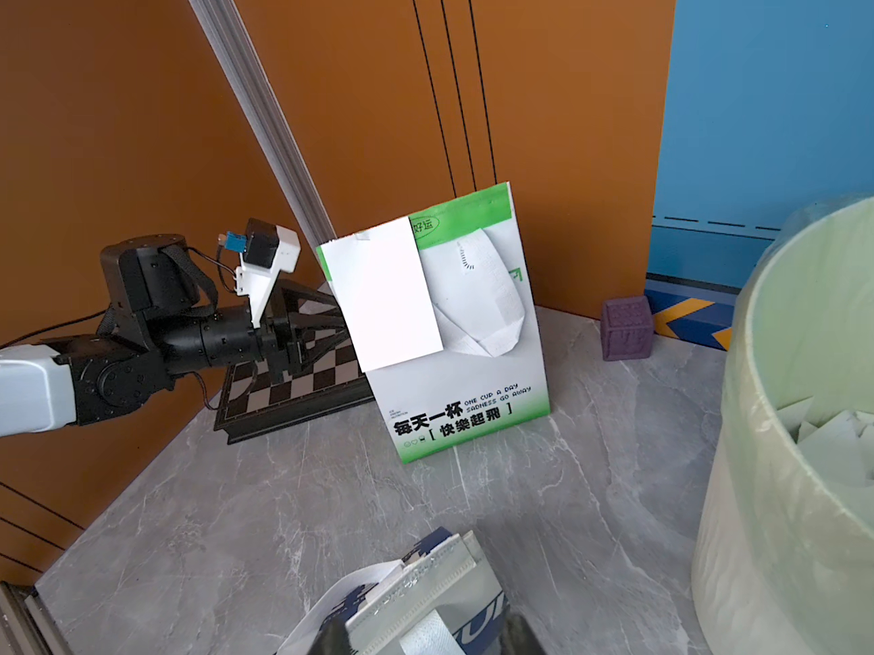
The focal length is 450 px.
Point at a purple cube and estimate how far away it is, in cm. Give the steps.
Pixel: (626, 312)
Opposite edges: (625, 298), (629, 358)
Size in pixels = sqrt((629 - 625)**2 + (358 - 298)**2) = 60 px
Real size ~ 7.4 cm
Depth = focal length * real size / size in pixels = 450 * 7.4 / 60 = 55.5 cm
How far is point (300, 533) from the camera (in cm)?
57.2
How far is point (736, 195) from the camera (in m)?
0.466
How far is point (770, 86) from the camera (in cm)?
39.3
